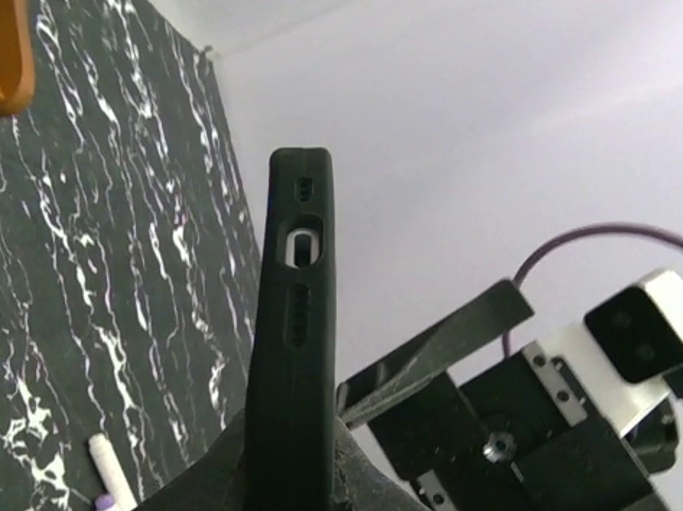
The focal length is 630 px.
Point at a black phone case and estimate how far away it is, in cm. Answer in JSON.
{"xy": [288, 410], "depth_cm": 9.5}
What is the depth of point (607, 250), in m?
0.76
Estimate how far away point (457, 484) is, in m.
0.30
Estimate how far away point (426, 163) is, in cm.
82.2
